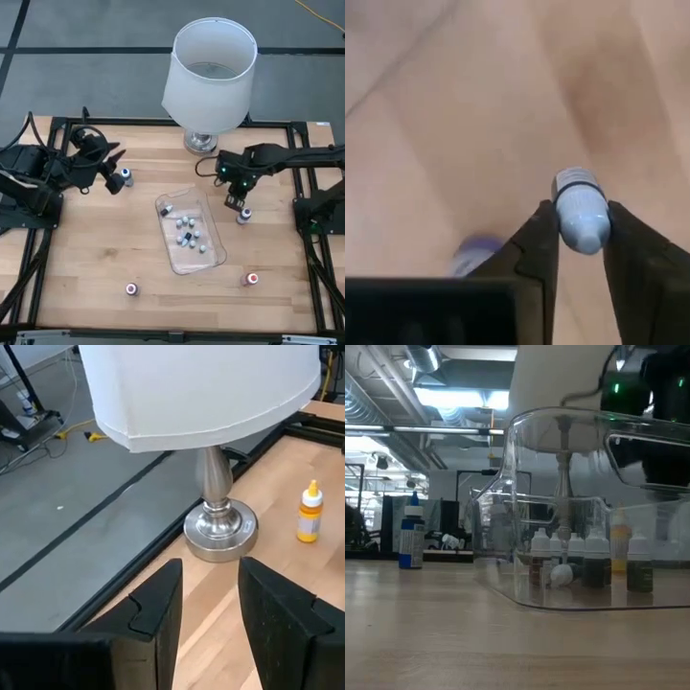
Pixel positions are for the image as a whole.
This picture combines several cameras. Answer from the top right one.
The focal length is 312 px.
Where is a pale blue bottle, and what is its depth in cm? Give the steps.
Pixel: (578, 216)
Endpoints: (557, 216), (607, 205)
Apparent size = √((607 − 557)² + (216 − 205)²) = 51 px
Real size ≈ 1.6 cm
Depth = focal length × real size ÷ apparent size = 312 × 1.6 ÷ 51 = 9.8 cm
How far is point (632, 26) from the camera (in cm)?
15.9
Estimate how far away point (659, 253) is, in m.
0.071
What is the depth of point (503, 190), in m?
0.183
